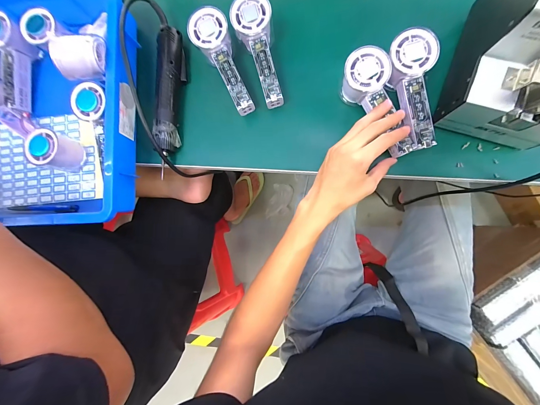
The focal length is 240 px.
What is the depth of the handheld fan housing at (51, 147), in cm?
38.8
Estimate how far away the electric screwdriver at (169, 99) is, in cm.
38.7
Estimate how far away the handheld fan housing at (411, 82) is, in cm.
33.1
